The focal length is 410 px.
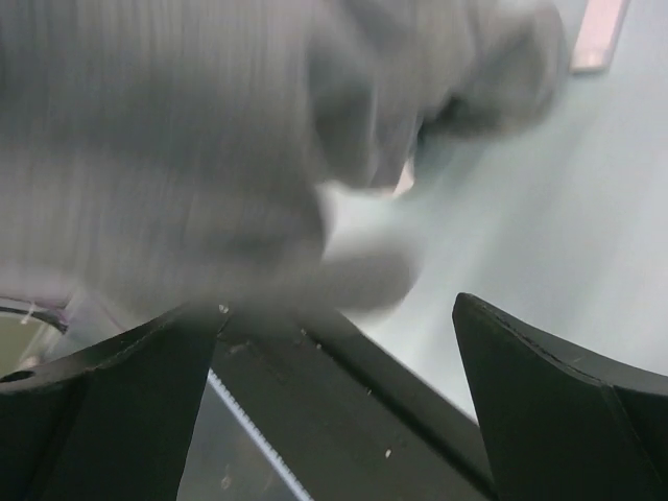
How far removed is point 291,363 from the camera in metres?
0.459

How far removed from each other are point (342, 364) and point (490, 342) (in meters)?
0.334

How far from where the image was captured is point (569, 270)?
34.1cm

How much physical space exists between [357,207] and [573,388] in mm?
414

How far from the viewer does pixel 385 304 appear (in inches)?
16.68

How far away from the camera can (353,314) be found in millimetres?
441

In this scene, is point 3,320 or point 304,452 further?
point 3,320

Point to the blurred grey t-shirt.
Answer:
(157, 157)

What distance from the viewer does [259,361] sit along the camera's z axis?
484 millimetres

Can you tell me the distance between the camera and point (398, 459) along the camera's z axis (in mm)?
368

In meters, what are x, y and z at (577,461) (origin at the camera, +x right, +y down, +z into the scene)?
(0.043, 0.038, 0.073)

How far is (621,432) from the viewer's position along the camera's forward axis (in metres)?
0.061

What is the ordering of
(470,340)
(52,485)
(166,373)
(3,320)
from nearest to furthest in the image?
(52,485) < (166,373) < (470,340) < (3,320)

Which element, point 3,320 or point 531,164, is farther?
point 3,320

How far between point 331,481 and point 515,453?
34.6 centimetres

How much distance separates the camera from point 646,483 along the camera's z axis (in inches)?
2.38

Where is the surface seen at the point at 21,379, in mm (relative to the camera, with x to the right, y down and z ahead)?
(-57, 22, 72)

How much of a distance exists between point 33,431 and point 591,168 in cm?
41.1
